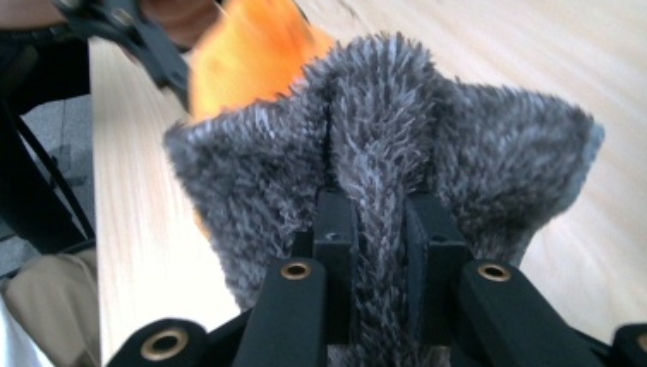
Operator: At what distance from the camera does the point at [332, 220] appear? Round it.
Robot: Around 8 cm
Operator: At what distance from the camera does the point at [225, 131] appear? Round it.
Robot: Around 9 cm
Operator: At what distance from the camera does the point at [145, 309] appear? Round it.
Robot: Around 22 cm
